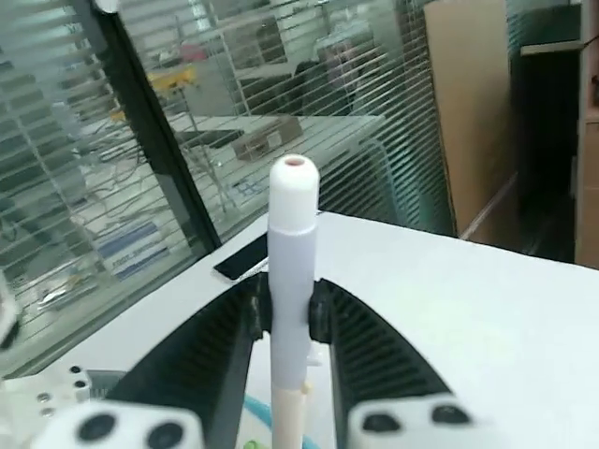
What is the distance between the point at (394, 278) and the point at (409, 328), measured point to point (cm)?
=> 9.7 cm
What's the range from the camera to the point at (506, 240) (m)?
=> 1.490 m
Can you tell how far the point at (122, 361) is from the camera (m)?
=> 0.575 m
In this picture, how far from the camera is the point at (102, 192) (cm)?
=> 70.1 cm
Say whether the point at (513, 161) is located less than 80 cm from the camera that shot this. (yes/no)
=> no
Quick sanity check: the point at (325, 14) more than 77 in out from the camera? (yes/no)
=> no
